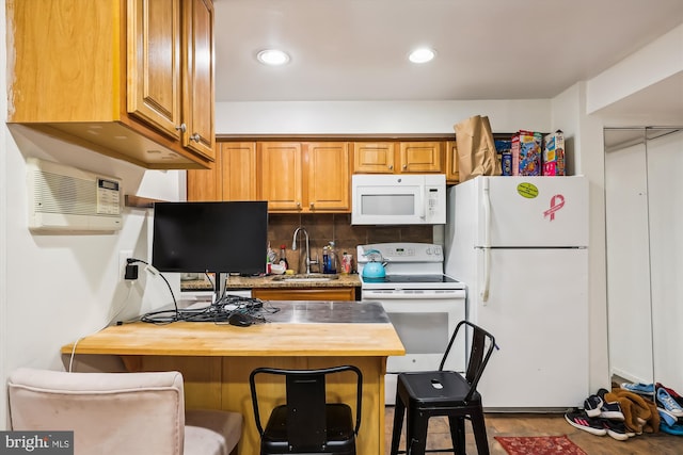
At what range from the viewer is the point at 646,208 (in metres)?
2.66

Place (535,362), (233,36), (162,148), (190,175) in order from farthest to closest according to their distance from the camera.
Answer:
(190,175) → (535,362) → (233,36) → (162,148)

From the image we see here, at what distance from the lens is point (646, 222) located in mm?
2652

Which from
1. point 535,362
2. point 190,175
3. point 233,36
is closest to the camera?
point 233,36

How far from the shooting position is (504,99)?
10.00ft

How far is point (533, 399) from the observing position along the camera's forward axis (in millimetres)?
2531

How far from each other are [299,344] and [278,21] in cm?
163

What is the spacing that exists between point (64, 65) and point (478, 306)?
8.21 ft

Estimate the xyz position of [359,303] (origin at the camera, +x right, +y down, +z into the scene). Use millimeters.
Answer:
(93, 401, 1937)

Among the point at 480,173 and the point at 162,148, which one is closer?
the point at 162,148

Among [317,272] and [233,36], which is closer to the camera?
[233,36]

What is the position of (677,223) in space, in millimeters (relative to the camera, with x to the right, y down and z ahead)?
(2382, -30, 2600)

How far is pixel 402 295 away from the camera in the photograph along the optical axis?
2.65 metres

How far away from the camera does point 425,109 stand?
10.1ft

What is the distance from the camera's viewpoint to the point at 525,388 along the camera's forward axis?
2.53 metres

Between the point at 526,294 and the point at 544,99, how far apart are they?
1.65 metres

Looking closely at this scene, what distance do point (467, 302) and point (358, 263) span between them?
3.52 feet

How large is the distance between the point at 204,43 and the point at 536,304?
2.55 metres

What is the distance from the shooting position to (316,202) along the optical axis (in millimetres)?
3172

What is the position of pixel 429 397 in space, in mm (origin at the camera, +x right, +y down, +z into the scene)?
(362, 701, 1504)

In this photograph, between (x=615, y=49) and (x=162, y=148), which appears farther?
(x=615, y=49)

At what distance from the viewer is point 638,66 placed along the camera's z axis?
223cm

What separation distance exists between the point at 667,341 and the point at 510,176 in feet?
5.26
